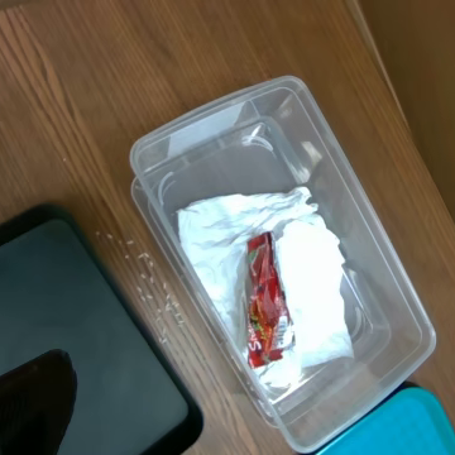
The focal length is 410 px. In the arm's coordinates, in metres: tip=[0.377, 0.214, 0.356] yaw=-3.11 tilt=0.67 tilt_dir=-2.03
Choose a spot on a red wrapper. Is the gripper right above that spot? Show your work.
Red wrapper: pixel (269, 327)
Where the gripper would land: (151, 298)
Gap right in the picture ≈ 0.111 m
Gap up in the picture ≈ -0.028 m
Picture right, in the arm's axes = (cos(yaw), sin(yaw)) = (cos(-3.11), sin(-3.11)) = (-1.000, -0.032)
Picture up, in the arm's axes = (-sin(yaw), cos(yaw)) = (0.032, -1.000)
Move = gap right × picture right + gap up × picture up = 0.111 × (-1.000, -0.032) + (-0.028) × (0.032, -1.000) = (-0.112, 0.024) m
Goal = tip + move = (0.377, 0.214) + (-0.112, 0.024) = (0.265, 0.238) m
Distance to move = √((-0.112)² + 0.024²) = 0.115 m
Lined up (within 0.02 m)? 0.115 ≥ 0.02, so no
